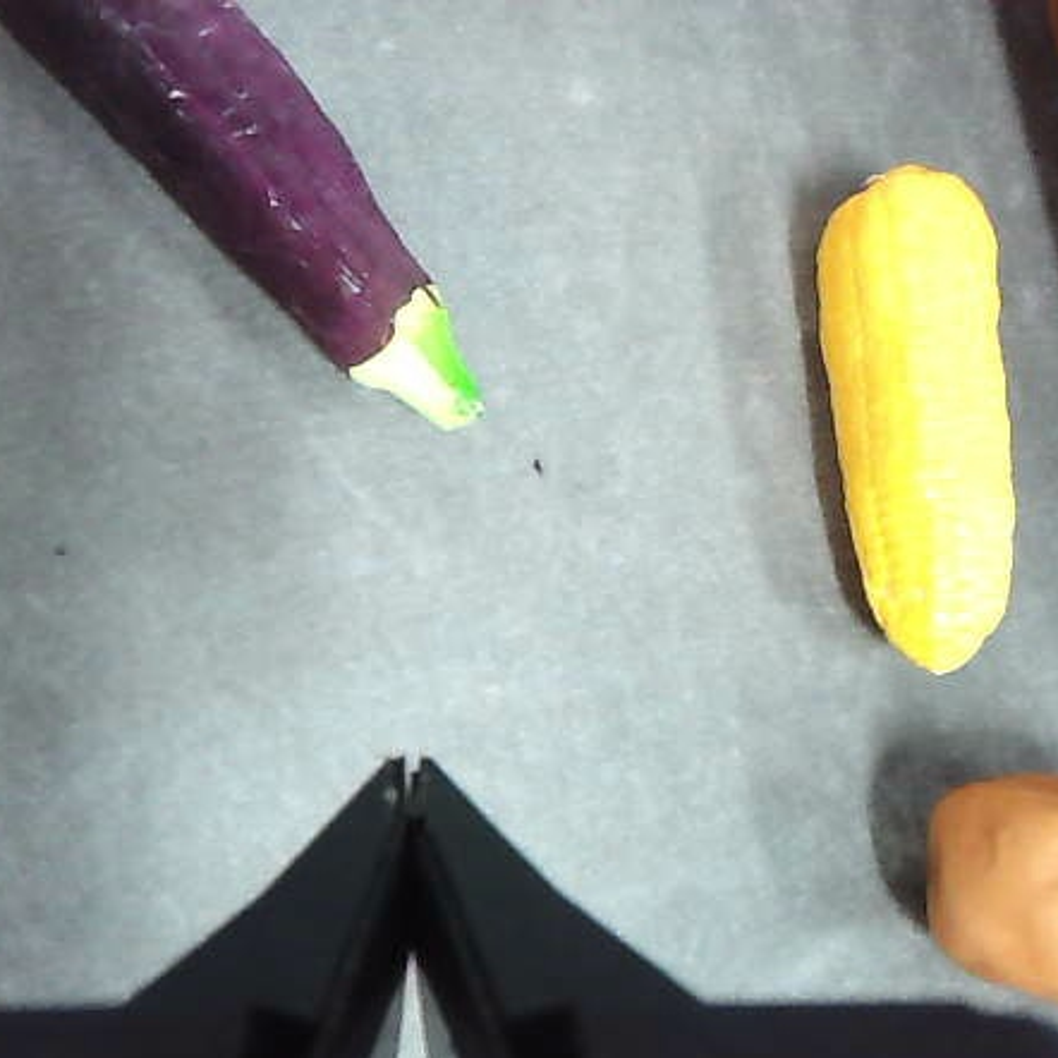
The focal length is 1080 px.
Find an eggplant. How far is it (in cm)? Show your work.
Location: (235, 156)
Edge pixels: (206, 233), (327, 115)
Size in pixels = sqrt((327 - 206)^2 + (233 - 115)^2) = 169 px
True size: about 3.7 cm
Distance = focal length * true size / size in pixels = 1080 * 3.7 / 169 = 23.6 cm
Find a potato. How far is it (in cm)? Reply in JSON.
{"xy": [1049, 894], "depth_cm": 25.5}
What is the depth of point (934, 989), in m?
0.29
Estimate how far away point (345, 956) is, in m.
0.09
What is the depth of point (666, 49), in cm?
30.9
